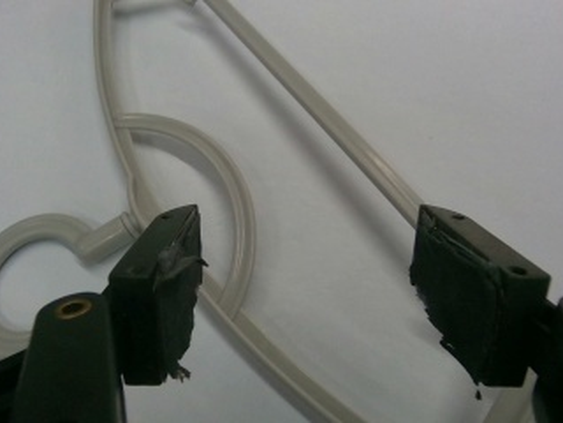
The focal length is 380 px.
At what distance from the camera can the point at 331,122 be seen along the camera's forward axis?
8.36 inches

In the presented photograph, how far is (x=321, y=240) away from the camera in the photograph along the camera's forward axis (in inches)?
7.17

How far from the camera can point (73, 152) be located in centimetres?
20.3

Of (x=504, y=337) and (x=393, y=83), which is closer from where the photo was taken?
(x=504, y=337)

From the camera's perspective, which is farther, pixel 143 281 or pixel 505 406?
pixel 505 406

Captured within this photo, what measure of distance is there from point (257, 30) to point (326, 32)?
44 millimetres

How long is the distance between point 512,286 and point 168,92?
204mm

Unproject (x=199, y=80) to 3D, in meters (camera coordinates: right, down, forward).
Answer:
(-0.048, -0.078, 0.225)

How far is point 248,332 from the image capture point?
0.532 feet

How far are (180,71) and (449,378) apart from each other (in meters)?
0.212

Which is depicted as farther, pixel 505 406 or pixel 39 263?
pixel 39 263

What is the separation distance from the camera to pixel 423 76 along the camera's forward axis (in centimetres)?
22.8

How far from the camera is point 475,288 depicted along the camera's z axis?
0.254 feet

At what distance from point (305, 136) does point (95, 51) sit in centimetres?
14.3

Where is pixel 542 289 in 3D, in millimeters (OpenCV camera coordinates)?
(48, 14, 70)

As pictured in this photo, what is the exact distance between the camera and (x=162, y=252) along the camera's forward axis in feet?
0.252

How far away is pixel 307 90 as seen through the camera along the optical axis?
0.222 metres
